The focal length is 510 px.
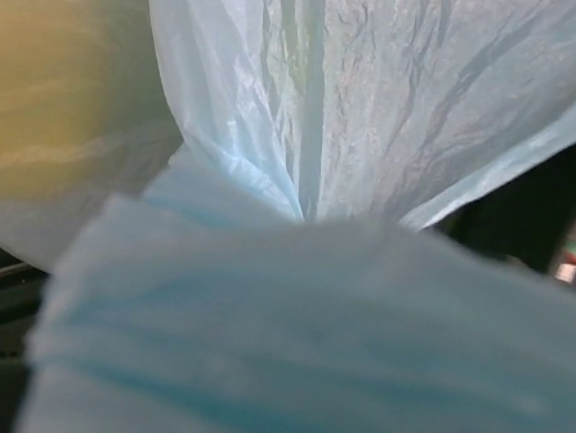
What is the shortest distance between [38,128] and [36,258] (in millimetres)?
54

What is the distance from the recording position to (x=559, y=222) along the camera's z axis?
0.150 metres

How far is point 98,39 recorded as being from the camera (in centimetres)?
20.0

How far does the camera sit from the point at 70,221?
21.4 centimetres

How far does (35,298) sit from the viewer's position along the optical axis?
0.222 metres

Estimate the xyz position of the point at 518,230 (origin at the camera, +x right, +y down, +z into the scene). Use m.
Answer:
(0.076, 0.004, 0.163)

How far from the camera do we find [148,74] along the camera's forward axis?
8.43 inches

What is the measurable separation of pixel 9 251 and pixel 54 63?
78mm

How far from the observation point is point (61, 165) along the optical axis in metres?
0.207

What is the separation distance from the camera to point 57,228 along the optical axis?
0.696 feet

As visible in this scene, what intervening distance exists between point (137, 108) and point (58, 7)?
48mm

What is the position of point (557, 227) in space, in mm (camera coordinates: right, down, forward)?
(81, 3, 150)

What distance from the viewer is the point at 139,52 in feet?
0.686

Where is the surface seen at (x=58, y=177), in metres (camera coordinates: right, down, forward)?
(-0.094, -0.016, 0.208)

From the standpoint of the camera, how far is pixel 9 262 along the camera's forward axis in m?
0.212
